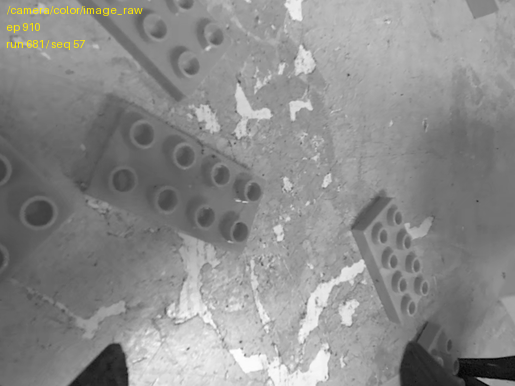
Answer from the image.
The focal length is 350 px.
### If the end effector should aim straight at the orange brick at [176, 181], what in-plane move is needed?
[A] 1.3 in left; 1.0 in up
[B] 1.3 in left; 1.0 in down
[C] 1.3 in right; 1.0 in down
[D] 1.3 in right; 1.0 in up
[A] 1.3 in left; 1.0 in up

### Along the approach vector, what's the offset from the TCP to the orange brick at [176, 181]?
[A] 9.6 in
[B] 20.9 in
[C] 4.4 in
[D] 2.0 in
[D] 2.0 in

